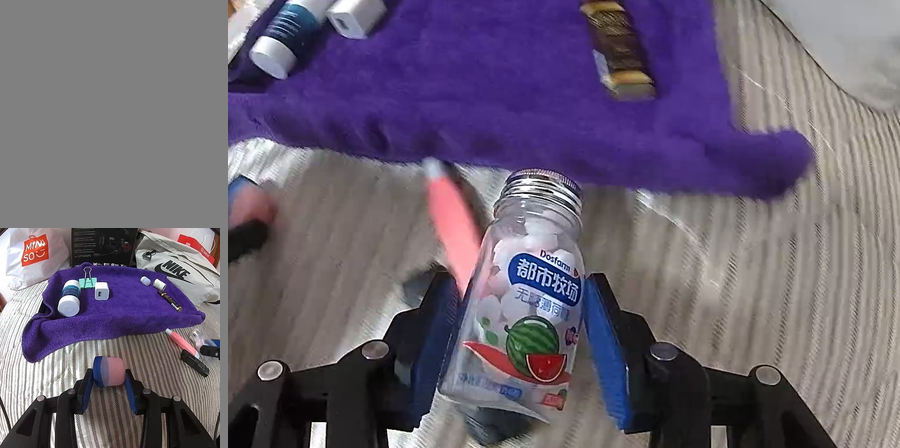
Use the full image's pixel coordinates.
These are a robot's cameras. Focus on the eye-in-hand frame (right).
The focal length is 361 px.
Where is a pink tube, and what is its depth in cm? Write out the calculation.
Location: (454, 232)
Edge pixels: (436, 231), (474, 216)
Size in the image = sqrt((474 - 436)**2 + (231 - 216)**2) = 41 px
Real size ~ 1.8 cm
Depth = focal length * real size / size in the image = 361 * 1.8 / 41 = 15.8 cm
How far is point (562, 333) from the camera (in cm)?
9.9
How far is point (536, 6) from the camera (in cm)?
20.4
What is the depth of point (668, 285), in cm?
13.5
